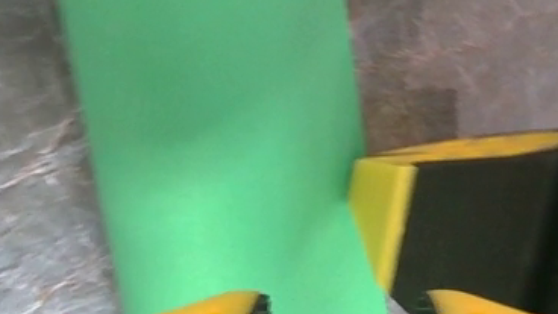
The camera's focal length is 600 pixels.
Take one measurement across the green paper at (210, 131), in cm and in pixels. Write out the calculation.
Real span: about 7.7 cm
Edge pixels: (92, 146), (358, 113)
Span in the image = sqrt((358 - 92)^2 + (146 - 113)^2) = 268 px
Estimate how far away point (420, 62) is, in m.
0.195
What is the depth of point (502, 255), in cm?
13.7
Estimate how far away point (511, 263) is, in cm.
13.6
